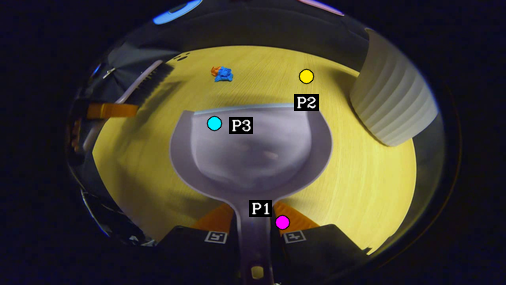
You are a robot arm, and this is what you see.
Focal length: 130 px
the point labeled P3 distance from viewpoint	7.0 inches
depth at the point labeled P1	3.4 inches
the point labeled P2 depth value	9.5 inches
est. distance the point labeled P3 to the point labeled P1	6.5 inches
